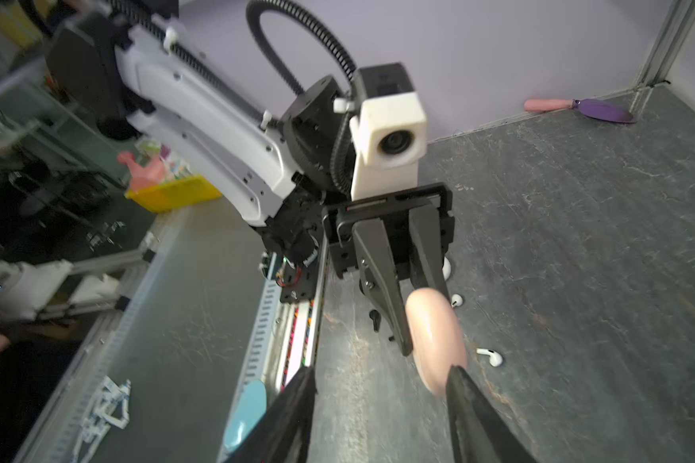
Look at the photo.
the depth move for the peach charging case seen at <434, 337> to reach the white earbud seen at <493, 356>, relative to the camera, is farther
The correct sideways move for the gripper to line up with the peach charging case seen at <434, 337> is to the right.
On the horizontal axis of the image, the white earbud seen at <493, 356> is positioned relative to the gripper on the right.
